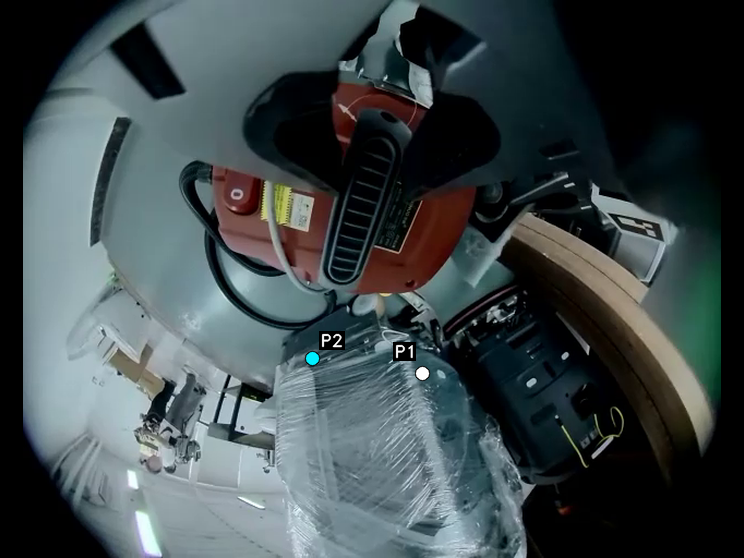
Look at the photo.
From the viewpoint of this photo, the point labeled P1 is 40.7 cm away.
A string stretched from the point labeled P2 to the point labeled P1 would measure 39.5 cm.
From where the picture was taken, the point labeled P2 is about 56.4 cm away.
